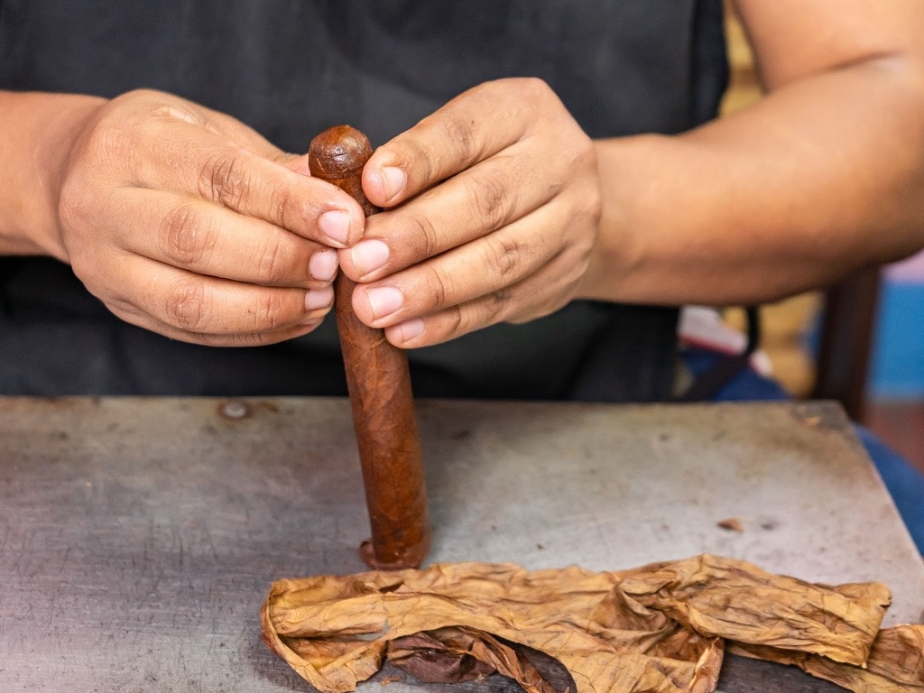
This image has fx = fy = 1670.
[INFO] the rolled cigar overall length: 5.7 inches
[INFO] required jaw opening for the rolled cigar: 0.8 inches
[INFO] lens-to-rolled cigar distance: 21.3 inches
